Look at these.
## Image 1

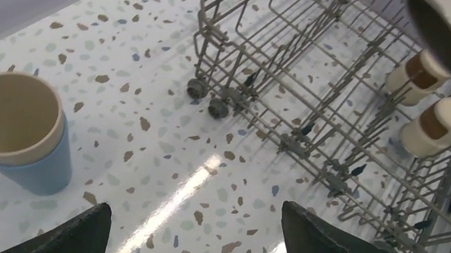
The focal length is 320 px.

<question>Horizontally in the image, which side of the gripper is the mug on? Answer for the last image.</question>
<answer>left</answer>
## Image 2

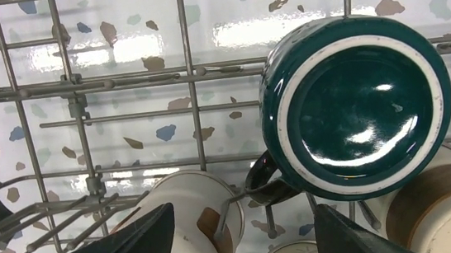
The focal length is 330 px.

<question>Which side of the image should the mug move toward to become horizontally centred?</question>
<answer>left</answer>
